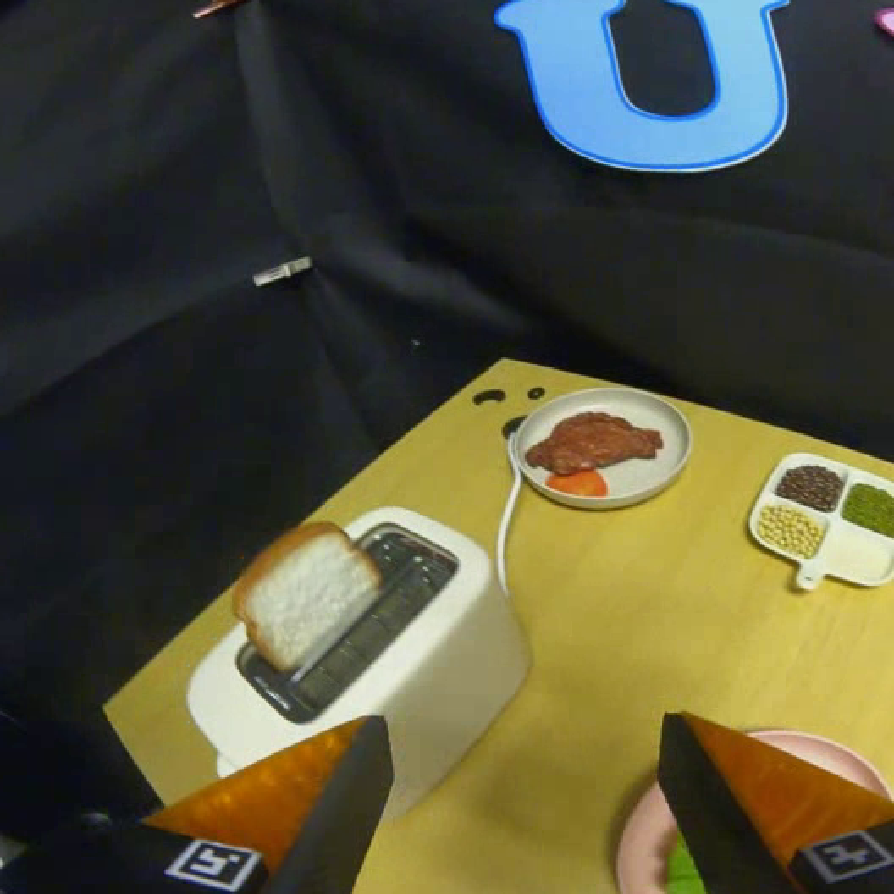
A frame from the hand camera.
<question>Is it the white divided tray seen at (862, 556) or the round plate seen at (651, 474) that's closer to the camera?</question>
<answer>the white divided tray</answer>
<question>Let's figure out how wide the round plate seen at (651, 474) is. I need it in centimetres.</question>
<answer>20.7cm</answer>
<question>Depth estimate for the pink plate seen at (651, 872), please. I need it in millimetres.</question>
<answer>291mm</answer>
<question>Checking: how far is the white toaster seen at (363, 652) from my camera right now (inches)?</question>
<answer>11.4in</answer>
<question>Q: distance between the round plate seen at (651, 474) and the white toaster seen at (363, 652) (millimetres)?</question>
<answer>404mm</answer>
